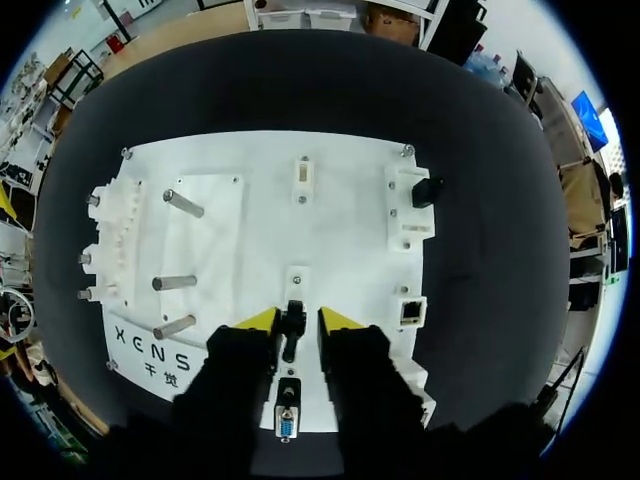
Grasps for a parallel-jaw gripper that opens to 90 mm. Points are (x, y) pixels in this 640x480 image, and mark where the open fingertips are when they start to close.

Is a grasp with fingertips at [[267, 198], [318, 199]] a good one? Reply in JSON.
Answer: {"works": false, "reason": "slips"}

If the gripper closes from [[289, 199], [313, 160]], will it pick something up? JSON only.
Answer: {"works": true}

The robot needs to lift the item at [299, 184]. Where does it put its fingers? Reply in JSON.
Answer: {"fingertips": [[279, 179], [328, 180]]}

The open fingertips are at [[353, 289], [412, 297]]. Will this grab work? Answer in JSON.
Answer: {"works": false, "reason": "finger_hits_object"}

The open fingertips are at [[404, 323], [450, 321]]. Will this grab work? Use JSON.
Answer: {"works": false, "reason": "finger_hits_object"}

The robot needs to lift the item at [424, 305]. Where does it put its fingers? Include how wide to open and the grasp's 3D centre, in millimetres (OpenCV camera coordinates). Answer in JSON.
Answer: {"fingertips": [[376, 312], [429, 306]], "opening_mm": 43, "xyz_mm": [68, 54, 132]}

